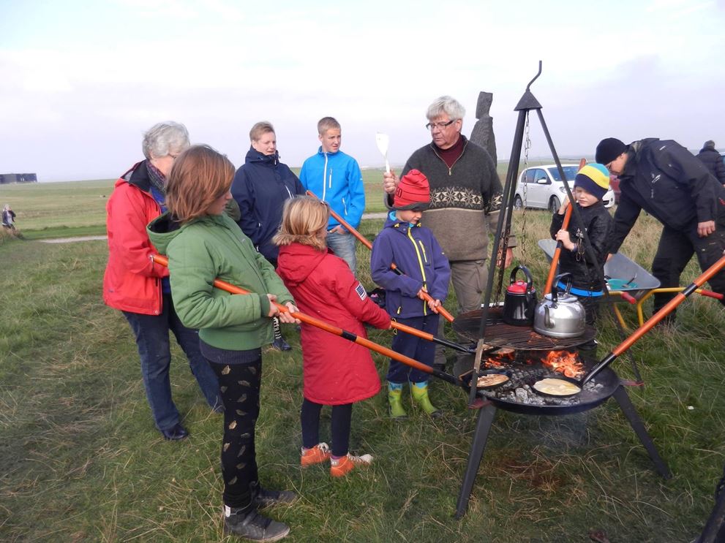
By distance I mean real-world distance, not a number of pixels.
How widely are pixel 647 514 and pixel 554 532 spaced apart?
20.9 inches

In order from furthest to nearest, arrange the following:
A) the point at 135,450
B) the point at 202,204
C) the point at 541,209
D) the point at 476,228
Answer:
the point at 541,209 > the point at 476,228 > the point at 135,450 > the point at 202,204

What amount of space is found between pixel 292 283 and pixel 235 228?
0.47 metres

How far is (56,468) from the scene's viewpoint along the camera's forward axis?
3184 millimetres

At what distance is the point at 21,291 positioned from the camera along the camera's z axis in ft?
25.7

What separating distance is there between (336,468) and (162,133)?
7.45 feet

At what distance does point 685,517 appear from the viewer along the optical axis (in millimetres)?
2490

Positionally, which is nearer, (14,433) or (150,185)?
(150,185)

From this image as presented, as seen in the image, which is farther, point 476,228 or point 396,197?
point 476,228

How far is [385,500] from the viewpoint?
2.70m

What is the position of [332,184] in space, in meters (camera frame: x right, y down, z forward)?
(-0.32, -0.92, 5.09)

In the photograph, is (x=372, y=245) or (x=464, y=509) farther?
(x=372, y=245)

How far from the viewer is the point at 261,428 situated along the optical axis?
3.50 meters

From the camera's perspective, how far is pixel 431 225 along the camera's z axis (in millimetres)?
4016

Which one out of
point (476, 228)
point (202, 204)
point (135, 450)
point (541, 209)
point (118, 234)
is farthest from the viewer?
point (541, 209)

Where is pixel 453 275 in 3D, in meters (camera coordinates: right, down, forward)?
(0.80, 0.04, 4.20)

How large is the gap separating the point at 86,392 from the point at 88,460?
1206mm

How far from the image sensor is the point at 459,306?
14.4 ft

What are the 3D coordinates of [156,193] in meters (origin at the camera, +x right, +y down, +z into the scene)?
(-1.28, -0.49, 2.99)

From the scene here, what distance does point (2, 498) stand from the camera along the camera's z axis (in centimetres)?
292

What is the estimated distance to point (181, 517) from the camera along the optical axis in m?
2.65

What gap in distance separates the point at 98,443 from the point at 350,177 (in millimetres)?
3297

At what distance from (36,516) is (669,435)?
386 cm
